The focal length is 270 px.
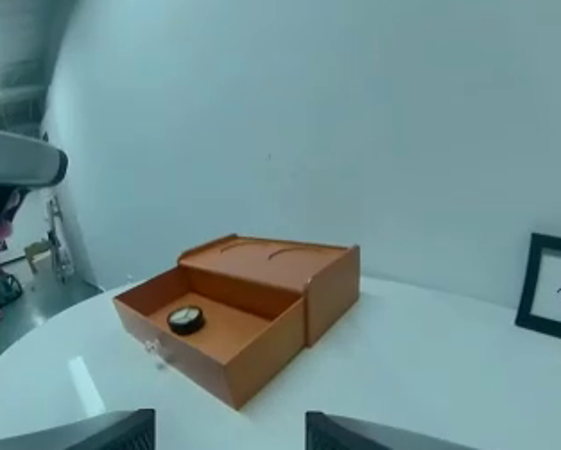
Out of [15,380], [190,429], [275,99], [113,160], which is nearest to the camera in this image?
[190,429]

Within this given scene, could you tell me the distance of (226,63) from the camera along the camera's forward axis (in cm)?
58.5

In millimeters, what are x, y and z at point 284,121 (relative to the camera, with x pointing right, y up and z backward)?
(10, 200, -528)

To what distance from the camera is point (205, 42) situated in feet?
1.999

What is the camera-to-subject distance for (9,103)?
7.156 feet

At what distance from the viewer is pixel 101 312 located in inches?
15.33

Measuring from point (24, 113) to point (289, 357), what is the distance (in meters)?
4.246

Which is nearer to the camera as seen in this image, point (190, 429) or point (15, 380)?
point (190, 429)

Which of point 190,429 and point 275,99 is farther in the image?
point 275,99

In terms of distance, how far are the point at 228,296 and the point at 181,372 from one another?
0.138 m

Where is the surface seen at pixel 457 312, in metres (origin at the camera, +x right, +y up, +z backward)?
(0.243, -0.106, -0.333)

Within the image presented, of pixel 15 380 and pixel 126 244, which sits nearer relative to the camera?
pixel 15 380

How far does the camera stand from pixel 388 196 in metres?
0.430

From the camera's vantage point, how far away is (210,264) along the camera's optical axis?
388 mm

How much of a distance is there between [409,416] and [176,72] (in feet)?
2.886

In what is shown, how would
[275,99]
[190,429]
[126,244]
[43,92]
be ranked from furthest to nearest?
[43,92]
[126,244]
[275,99]
[190,429]

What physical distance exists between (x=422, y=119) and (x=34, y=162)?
0.437m

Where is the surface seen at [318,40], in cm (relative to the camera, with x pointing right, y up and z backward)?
(7.3, 31.5, -44.4)

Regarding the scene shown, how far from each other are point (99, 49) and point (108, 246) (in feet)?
3.964

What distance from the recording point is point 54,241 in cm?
296.6

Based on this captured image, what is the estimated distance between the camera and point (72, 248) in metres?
2.731

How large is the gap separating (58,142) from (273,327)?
9.756 ft

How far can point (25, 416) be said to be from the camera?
159 millimetres
